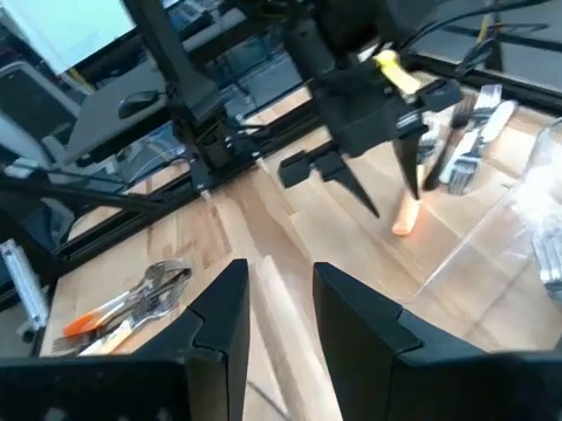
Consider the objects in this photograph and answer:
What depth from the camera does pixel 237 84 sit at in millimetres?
3410

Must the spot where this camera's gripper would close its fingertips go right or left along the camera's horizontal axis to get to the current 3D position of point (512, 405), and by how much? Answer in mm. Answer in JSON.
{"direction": "right", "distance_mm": 20}

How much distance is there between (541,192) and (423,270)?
0.140m

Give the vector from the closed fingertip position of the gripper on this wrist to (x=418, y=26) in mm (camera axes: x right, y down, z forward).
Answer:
(101, -159, 185)

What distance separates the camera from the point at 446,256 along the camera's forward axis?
375mm

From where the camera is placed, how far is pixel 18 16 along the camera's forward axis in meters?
2.550

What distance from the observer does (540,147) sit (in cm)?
42.5

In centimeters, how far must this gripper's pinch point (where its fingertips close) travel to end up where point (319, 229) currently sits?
36.7

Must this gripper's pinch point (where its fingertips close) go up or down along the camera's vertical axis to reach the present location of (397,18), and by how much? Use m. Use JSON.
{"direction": "up", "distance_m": 0.159}

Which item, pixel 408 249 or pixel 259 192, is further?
pixel 259 192

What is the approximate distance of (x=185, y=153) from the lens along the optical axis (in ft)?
2.406

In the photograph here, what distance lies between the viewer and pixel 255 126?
0.702 m

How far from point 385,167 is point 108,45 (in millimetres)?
3039

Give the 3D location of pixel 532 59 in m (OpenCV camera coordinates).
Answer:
(1.287, -0.781, 2.028)

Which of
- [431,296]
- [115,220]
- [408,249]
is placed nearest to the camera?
[431,296]

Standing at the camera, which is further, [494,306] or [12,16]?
[12,16]

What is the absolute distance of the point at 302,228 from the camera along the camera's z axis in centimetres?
48.8

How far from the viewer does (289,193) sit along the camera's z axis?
554mm

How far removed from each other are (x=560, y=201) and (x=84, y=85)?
3.288m

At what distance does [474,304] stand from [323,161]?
18.2 cm

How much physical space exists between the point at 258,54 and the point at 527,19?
2.013 metres

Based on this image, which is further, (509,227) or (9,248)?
(9,248)

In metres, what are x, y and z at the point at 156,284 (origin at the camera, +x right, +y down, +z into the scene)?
(-0.173, 0.103, 0.514)

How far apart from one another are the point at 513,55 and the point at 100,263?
2.350 m

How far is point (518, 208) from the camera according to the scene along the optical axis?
382mm

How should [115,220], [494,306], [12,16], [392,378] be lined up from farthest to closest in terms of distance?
[12,16], [115,220], [494,306], [392,378]

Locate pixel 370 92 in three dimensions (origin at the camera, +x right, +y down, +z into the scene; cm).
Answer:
(7.6, -10.1, 33.0)
